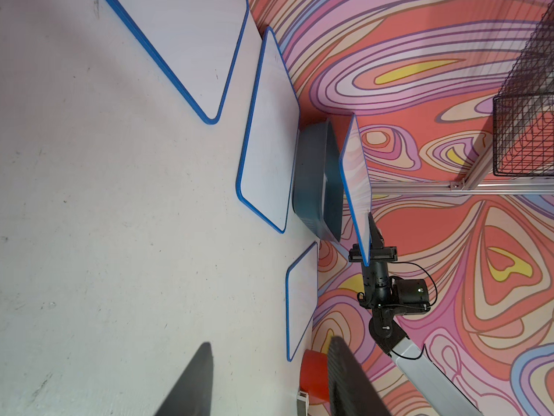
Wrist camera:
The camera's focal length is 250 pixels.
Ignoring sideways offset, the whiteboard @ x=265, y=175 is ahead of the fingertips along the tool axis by 35cm.
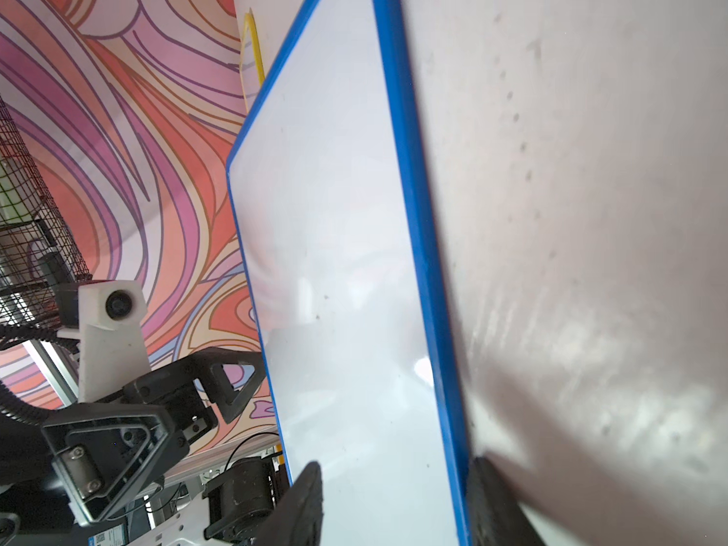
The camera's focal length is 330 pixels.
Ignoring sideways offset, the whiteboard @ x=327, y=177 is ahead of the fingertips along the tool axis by 7cm.
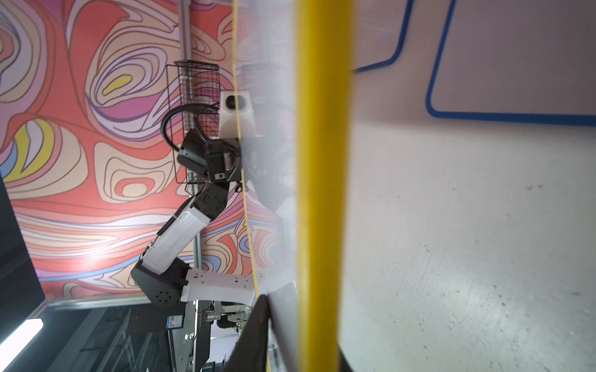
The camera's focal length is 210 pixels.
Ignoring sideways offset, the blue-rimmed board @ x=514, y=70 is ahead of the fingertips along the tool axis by 12cm.
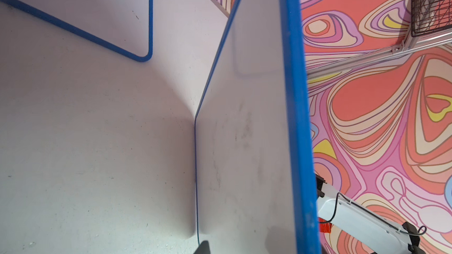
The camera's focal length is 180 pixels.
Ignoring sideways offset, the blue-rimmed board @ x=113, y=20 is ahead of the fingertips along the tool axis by 21cm.
